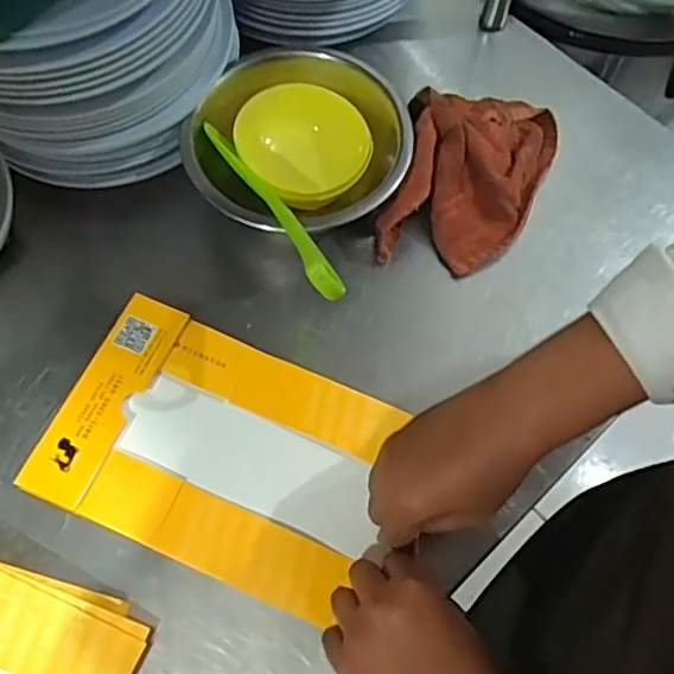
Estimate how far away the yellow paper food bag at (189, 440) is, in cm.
45.4
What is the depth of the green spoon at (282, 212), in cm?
44.5
